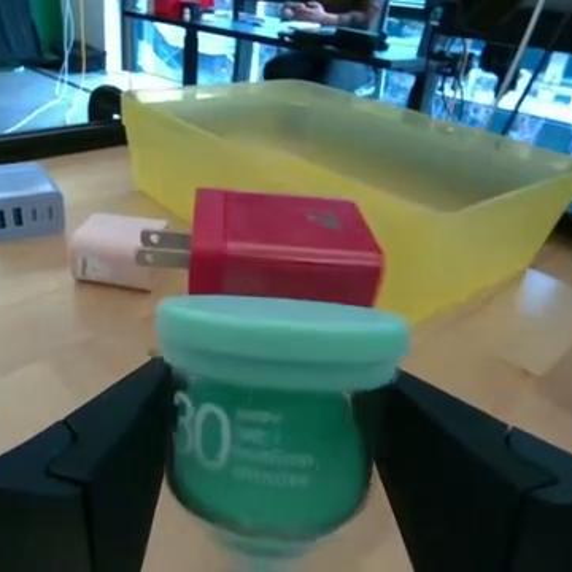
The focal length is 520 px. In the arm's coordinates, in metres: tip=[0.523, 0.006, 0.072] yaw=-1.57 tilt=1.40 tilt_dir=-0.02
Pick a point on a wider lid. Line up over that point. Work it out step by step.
Wider lid: at (282, 343)
Where the gripper would land: below the image
Gap right in the image ≈ -0.004 m
Gap up in the image ≈ -0.024 m, after correcting for the viewing angle (in raw pixels, the point is above the landing spot)
Image right, in the arm's axes = (cos(yaw), sin(yaw)) = (cos(-1.57), sin(-1.57)) = (0.001, -1.000)
Image up, in the arm's axes = (-sin(yaw), cos(yaw)) = (1.000, 0.001)
Move = gap right × image right + gap up × image up = -0.004 × (0.001, -1.000) + (-0.024) × (1.000, 0.001) = (-0.024, 0.004) m
Target = tip + move = (0.523, 0.006) + (-0.024, 0.004) = (0.499, 0.010) m
Distance to move = √((-0.024)² + 0.004²) = 0.024 m
Lined up already (within 0.02 m)? 0.024 ≥ 0.02, so no
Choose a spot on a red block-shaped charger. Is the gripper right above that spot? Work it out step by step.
Red block-shaped charger: at (286, 247)
Where the gripper would land: below the image
Gap right in the image ≈ 0.008 m
Gap up in the image ≈ 0.049 m
Image right, in the arm's axes = (cos(yaw), sin(yaw)) = (cos(-1.57), sin(-1.57)) = (0.001, -1.000)
Image up, in the arm's axes = (-sin(yaw), cos(yaw)) = (1.000, 0.001)
Move = gap right × image right + gap up × image up = 0.008 × (0.001, -1.000) + 0.049 × (1.000, 0.001) = (0.049, -0.008) m
Target = tip + move = (0.523, 0.006) + (0.049, -0.008) = (0.572, -0.002) m
Distance to move = √(0.049² + (-0.008)²) = 0.050 m
Lined up (within 0.02 m)? 0.050 ≥ 0.02, so no
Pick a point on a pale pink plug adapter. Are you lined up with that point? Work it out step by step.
Pale pink plug adapter: at (123, 251)
Where the gripper would land: below the image
Gap right in the image ≈ -0.053 m
Gap up in the image ≈ 0.148 m
Image right, in the arm's axes = (cos(yaw), sin(yaw)) = (cos(-1.57), sin(-1.57)) = (0.001, -1.000)
Image up, in the arm's axes = (-sin(yaw), cos(yaw)) = (1.000, 0.001)
Move = gap right × image right + gap up × image up = -0.053 × (0.001, -1.000) + 0.148 × (1.000, 0.001) = (0.148, 0.053) m
Target = tip + move = (0.523, 0.006) + (0.148, 0.053) = (0.671, 0.059) m
Distance to move = √(0.148² + 0.053²) = 0.157 m
Lined up (within 0.02 m)? 0.157 ≥ 0.02, so no
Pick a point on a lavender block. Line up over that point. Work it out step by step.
Lavender block: at (18, 200)
Where the gripper would land: below the image
Gap right in the image ≈ -0.123 m
Gap up in the image ≈ 0.199 m
Image right, in the arm's axes = (cos(yaw), sin(yaw)) = (cos(-1.57), sin(-1.57)) = (0.001, -1.000)
Image up, in the arm's axes = (-sin(yaw), cos(yaw)) = (1.000, 0.001)
Move = gap right × image right + gap up × image up = -0.123 × (0.001, -1.000) + 0.199 × (1.000, 0.001) = (0.199, 0.123) m
Target = tip + move = (0.523, 0.006) + (0.199, 0.123) = (0.722, 0.129) m
Distance to move = √(0.199² + 0.123²) = 0.234 m
Lined up already (within 0.02 m)? 0.234 ≥ 0.02, so no
